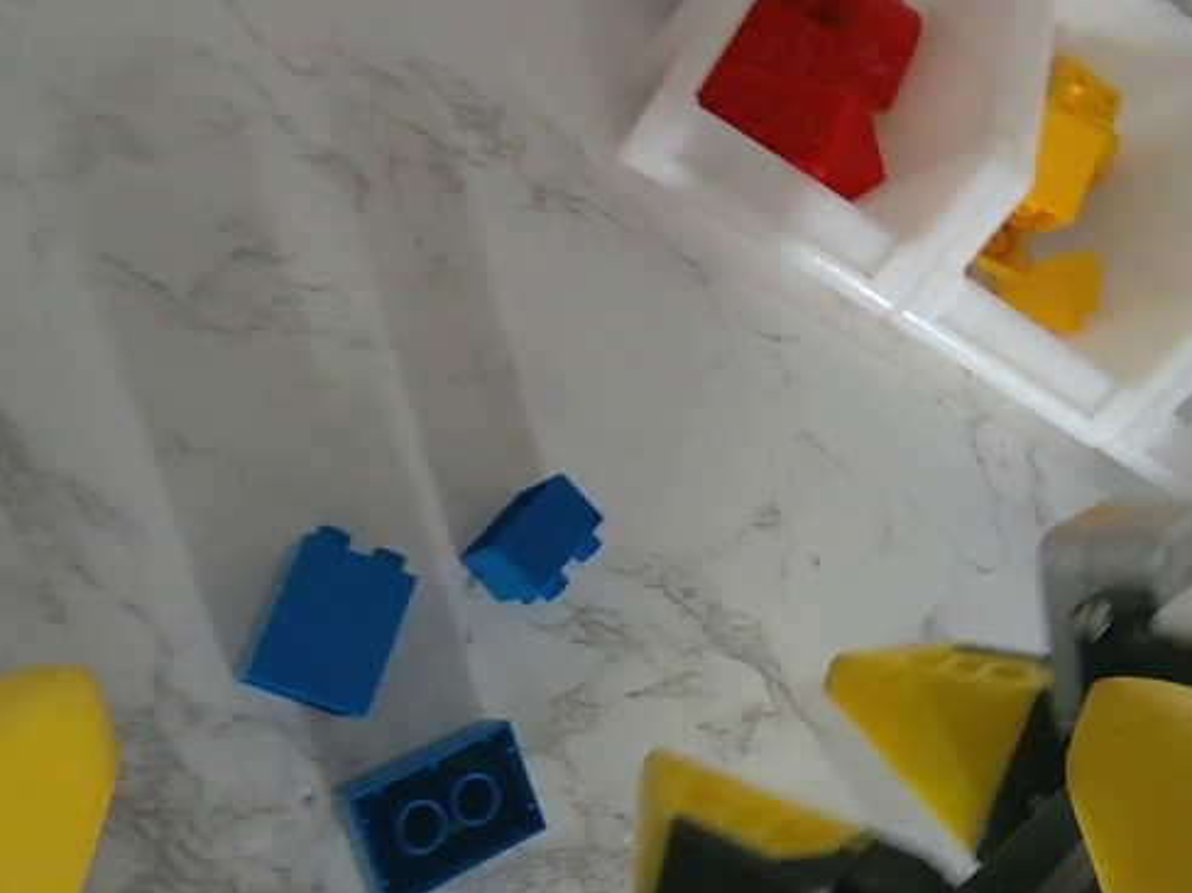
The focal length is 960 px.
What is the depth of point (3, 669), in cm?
23.5
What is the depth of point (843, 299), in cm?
39.3
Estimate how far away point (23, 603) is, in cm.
24.0
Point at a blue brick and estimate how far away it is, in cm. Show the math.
Position in the image: (544, 532)
Edge pixels: (491, 594), (583, 496)
Apparent size = √((583 − 491)² + (594 − 496)²) = 134 px
Real size ≈ 4.1 cm
Distance = focal length × real size / apparent size = 960 × 4.1 / 134 = 29.4 cm
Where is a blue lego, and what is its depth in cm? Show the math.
Position in the image: (451, 806)
Edge pixels: (357, 853), (525, 772)
Apparent size = √((525 − 357)² + (853 − 772)²) = 187 px
Real size ≈ 4.9 cm
Distance = focal length × real size / apparent size = 960 × 4.9 / 187 = 25.2 cm
